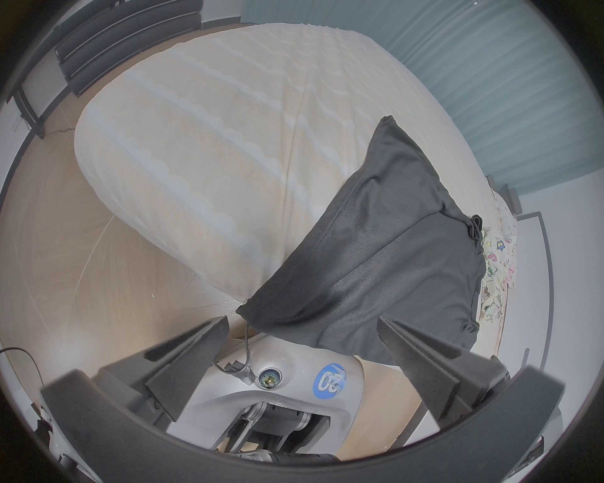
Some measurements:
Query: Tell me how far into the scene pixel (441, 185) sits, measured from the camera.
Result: The depth is 28.3 centimetres.
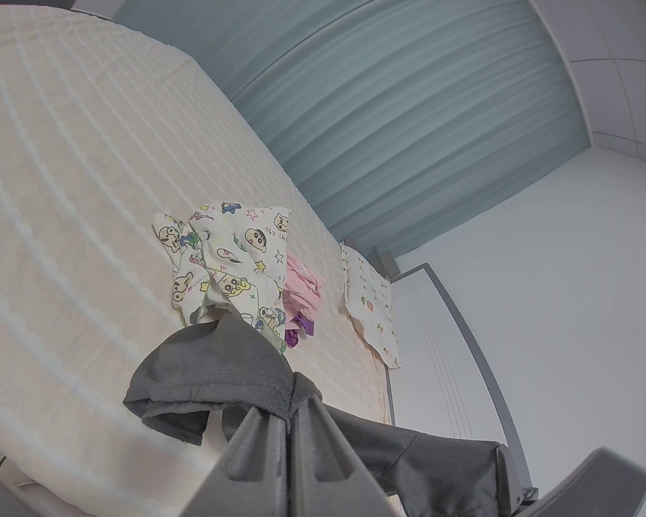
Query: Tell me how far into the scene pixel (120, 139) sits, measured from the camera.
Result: The depth is 31.6 centimetres.
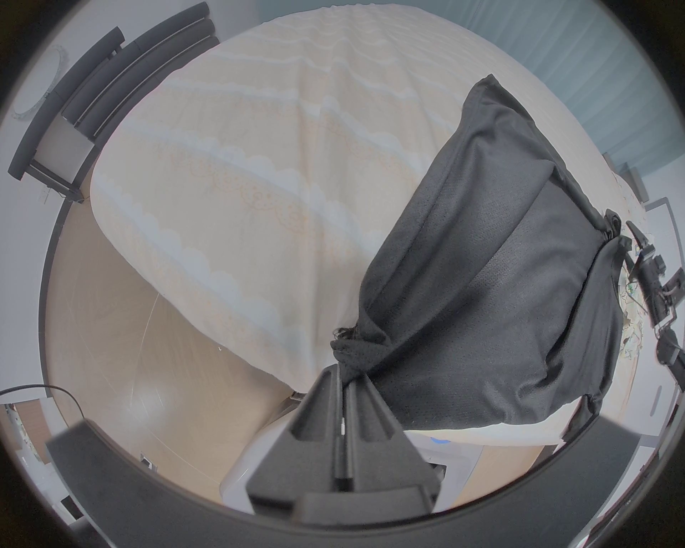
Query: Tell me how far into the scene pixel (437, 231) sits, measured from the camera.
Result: The depth is 11.2 centimetres.
